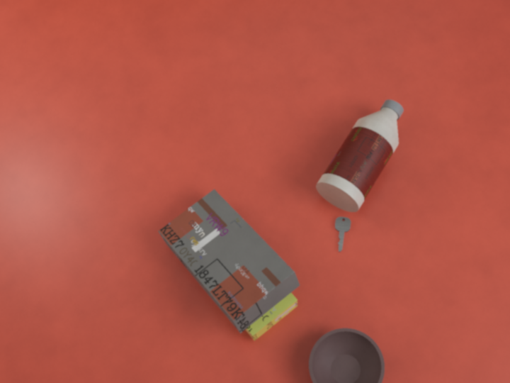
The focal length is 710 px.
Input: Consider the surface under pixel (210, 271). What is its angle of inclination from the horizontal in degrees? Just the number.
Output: 16
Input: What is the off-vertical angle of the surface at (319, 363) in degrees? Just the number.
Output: 43
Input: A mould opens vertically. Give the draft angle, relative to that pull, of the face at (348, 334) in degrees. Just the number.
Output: 31
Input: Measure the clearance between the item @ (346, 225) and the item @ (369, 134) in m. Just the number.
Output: 0.008
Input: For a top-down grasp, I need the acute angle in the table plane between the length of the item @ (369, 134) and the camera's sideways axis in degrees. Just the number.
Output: 58
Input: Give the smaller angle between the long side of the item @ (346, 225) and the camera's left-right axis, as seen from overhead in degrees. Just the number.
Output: 80
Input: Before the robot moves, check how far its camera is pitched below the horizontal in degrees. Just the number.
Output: 66
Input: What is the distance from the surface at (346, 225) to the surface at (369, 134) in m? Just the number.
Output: 0.128
